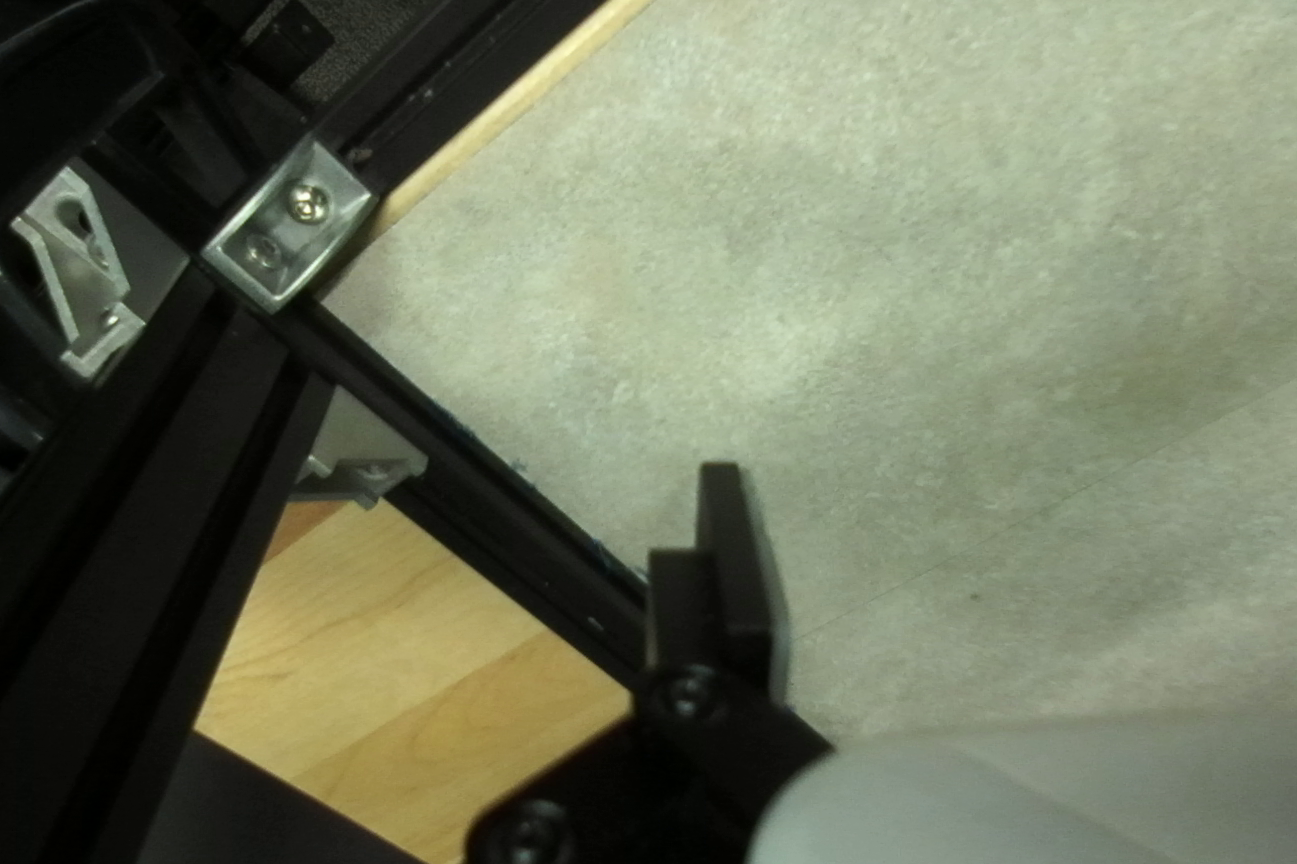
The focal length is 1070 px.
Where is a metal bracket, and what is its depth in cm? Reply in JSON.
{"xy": [298, 220], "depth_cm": 23.1}
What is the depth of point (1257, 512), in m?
0.288
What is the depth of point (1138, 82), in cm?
21.6
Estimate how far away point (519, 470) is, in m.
0.281
